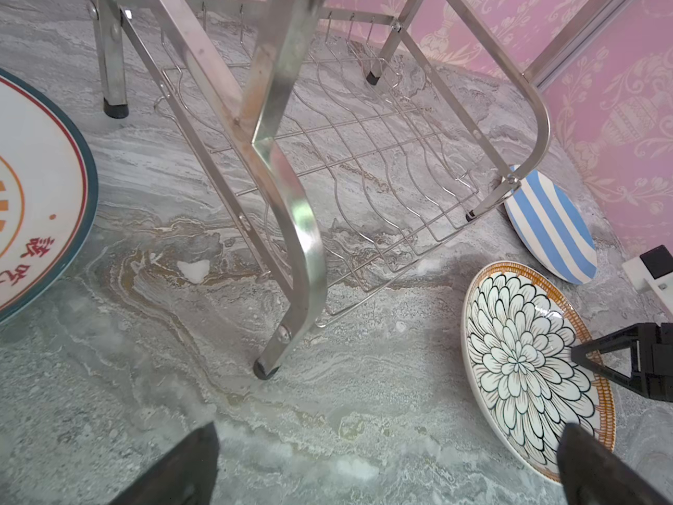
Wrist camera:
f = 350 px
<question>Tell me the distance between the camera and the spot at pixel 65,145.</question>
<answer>0.261m</answer>
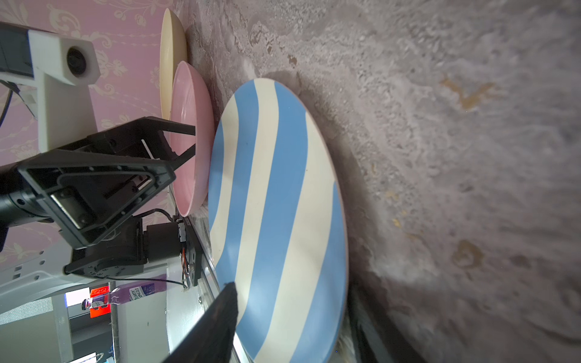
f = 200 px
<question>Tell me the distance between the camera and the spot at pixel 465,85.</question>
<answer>0.064m</answer>
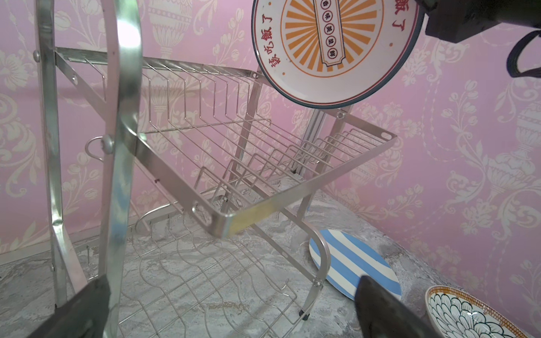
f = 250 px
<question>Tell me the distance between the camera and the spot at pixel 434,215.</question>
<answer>0.794m</answer>
